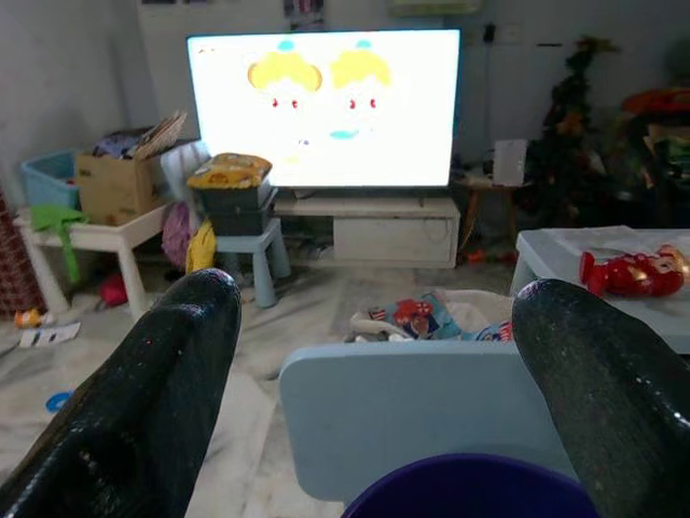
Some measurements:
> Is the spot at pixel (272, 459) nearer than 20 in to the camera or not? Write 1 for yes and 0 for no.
0
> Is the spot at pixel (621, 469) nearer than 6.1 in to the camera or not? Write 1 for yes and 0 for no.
1
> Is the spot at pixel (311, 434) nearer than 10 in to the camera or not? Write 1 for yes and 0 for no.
0
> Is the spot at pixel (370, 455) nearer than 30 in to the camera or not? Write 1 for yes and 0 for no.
1
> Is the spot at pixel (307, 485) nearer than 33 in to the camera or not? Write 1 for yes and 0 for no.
1
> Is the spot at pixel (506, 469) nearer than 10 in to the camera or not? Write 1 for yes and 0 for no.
0
